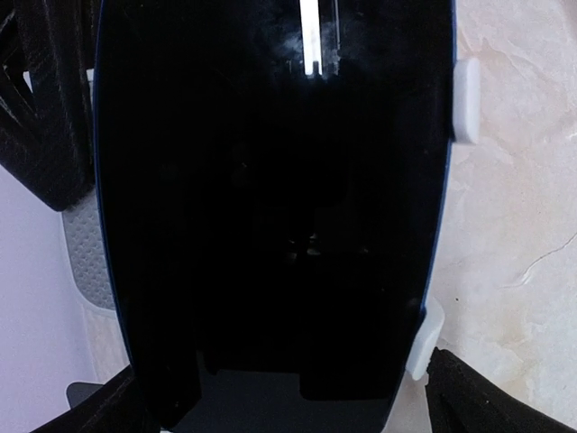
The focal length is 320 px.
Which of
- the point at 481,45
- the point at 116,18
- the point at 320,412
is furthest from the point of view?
the point at 481,45

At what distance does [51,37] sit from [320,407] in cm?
11.1

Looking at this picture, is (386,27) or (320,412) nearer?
(386,27)

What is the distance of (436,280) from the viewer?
13.4 cm

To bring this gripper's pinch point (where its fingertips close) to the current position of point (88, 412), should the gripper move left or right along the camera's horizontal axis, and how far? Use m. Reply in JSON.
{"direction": "left", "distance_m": 0.051}

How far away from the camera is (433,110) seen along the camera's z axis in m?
0.051

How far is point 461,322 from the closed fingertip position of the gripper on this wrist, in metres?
0.084

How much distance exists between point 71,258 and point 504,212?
0.517ft

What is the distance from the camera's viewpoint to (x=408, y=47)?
0.048 metres

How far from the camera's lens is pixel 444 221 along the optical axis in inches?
5.20

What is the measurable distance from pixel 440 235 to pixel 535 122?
0.227ft

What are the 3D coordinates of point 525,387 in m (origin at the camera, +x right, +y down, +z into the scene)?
(0.110, 0.079, 0.105)

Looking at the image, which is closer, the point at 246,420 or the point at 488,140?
the point at 246,420

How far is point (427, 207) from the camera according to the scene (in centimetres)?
5.7

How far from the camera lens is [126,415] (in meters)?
0.071

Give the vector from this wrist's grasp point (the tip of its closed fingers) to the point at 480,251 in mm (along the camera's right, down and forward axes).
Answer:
(83, -36, 28)

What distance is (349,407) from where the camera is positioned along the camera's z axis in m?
0.076

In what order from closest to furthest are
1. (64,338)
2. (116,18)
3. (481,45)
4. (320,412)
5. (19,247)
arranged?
(116,18), (320,412), (481,45), (19,247), (64,338)

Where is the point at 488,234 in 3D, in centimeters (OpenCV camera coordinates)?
(8.7, 0.8, 12.0)

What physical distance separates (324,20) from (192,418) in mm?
104

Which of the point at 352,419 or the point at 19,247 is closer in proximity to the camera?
the point at 352,419

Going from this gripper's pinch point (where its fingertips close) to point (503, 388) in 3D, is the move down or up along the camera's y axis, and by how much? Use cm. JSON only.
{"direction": "down", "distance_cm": 3.0}

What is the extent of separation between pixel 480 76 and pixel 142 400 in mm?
182

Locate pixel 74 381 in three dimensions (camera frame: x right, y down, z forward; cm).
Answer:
(-34.6, 26.4, 38.4)

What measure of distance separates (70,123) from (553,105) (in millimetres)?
171

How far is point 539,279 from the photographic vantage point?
10.6 centimetres

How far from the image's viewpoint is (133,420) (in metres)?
0.074
